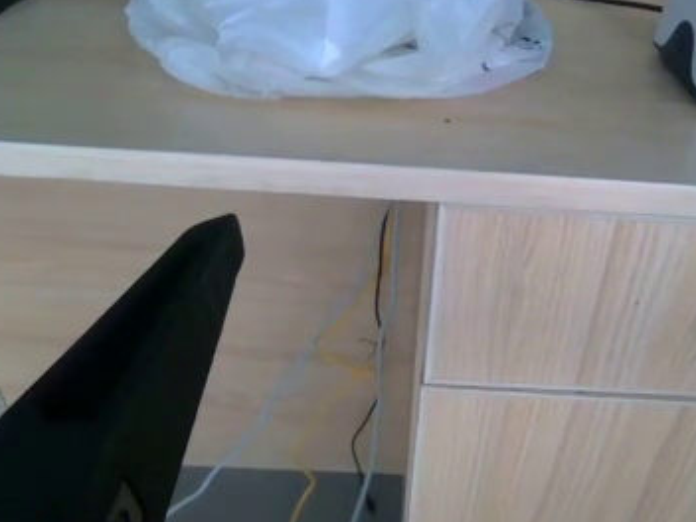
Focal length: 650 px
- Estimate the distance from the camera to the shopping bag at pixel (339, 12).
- About 0.266 metres.
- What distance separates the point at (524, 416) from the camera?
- About 0.397 metres.
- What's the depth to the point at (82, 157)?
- About 0.313 metres.
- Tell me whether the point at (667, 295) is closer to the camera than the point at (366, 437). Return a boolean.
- True
